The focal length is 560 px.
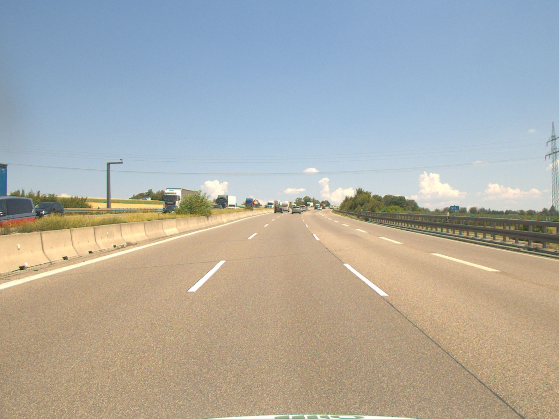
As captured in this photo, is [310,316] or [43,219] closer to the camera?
[310,316]

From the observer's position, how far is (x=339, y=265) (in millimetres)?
15628

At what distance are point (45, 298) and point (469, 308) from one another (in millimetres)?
6871

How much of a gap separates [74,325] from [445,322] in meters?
4.97

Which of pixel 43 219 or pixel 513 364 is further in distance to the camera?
pixel 43 219

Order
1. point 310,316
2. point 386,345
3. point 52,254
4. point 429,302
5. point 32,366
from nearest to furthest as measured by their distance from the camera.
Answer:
point 32,366 < point 386,345 < point 310,316 < point 429,302 < point 52,254

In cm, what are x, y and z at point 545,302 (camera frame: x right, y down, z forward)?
(455, 152, 958)

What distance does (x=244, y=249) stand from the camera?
68.8ft

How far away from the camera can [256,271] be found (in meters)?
13.9

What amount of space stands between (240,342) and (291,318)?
151cm

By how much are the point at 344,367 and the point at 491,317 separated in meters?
3.60

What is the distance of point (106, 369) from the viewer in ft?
17.5

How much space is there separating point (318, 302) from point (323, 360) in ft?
11.6

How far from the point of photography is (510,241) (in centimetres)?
2535

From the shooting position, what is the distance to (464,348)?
6295 mm

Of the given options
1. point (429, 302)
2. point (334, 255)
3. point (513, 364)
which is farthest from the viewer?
point (334, 255)

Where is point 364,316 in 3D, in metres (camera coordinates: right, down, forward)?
(1.22, 1.46, 8.04)

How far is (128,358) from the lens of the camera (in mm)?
5736

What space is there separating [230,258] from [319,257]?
2.89m

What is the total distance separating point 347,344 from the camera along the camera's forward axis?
6.49 meters

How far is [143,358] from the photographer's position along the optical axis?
18.8 ft

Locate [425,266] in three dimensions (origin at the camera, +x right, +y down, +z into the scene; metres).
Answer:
(4.02, 1.50, 15.45)

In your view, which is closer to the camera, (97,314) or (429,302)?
(97,314)
